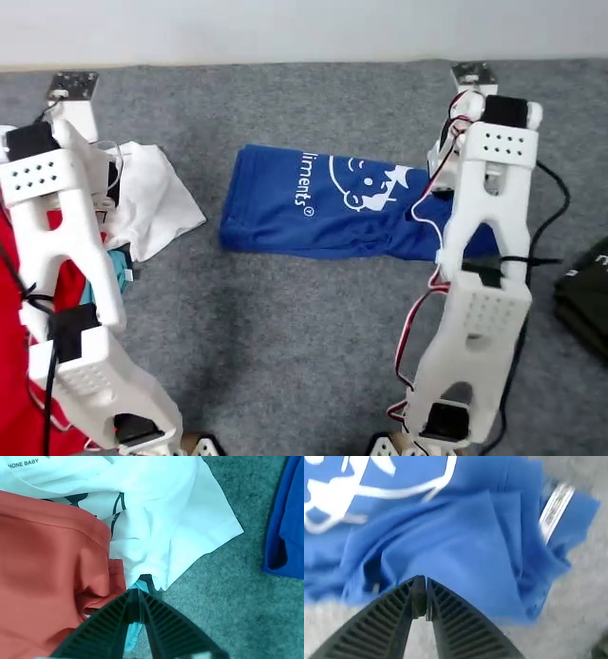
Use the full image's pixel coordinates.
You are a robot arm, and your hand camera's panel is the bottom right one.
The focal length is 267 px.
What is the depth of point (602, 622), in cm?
20.3
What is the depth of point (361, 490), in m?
0.17
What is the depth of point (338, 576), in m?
0.19
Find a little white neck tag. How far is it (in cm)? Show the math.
Position in the image: (555, 507)
Opposite edges: (541, 533), (567, 484)
Size in the image = √((567 - 541)² + (533 - 484)²) = 55 px
Real size ≈ 3.5 cm
Distance = focal length × real size / size in the image = 267 × 3.5 / 55 = 17.0 cm
